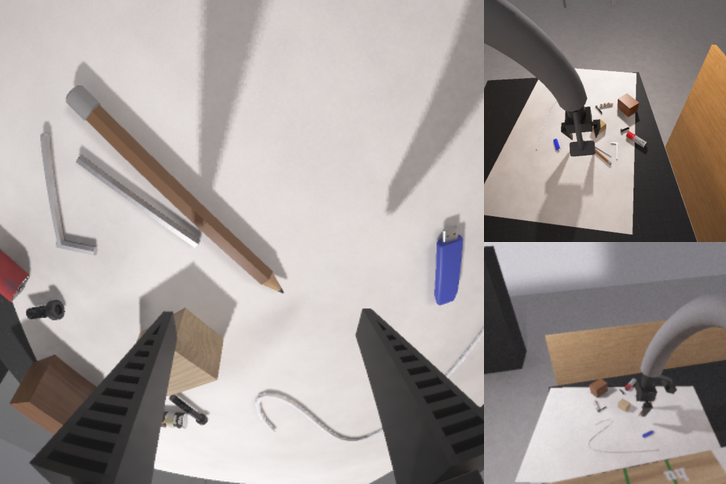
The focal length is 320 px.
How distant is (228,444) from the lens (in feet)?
0.91

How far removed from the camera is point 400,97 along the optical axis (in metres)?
0.10

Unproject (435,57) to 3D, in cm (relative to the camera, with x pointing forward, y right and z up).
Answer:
(9.1, 7.3, 6.6)

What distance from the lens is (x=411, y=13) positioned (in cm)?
8.3

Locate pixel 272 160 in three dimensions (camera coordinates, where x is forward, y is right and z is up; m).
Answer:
(0.120, 0.012, 0.031)

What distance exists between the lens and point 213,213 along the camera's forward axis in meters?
0.14

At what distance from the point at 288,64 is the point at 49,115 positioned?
101 mm

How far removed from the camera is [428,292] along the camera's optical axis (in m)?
0.15

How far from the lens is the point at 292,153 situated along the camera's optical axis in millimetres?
118

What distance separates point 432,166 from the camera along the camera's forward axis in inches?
4.54

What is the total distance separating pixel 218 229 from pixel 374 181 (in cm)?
6.6

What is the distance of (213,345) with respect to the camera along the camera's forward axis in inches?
6.67

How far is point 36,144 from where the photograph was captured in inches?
4.79

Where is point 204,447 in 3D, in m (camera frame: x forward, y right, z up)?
(0.290, -0.037, -0.215)
